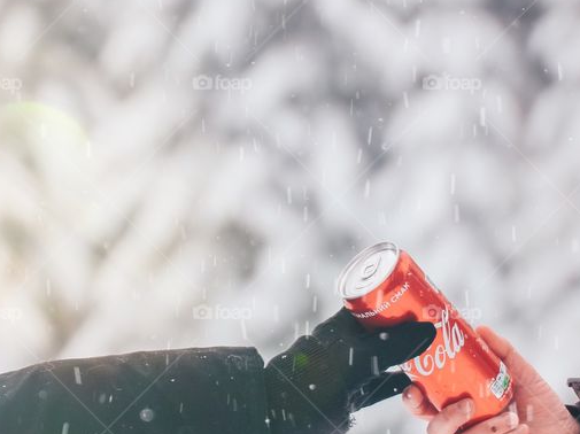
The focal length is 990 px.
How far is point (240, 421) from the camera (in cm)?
59.5
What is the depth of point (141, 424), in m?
0.572
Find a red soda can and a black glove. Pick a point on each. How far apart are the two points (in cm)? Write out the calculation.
Red soda can: pixel (420, 300), depth ≈ 65.5 cm
Black glove: pixel (335, 379), depth ≈ 62.7 cm
Offset across the image ≈ 7.4 cm
Depth offset = 65.5 - 62.7 = 2.8 cm
Distance = √(offset across the image² + depth offset²) = √(7.4² + 2.8²) = 7.9 cm
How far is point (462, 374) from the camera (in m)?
0.677
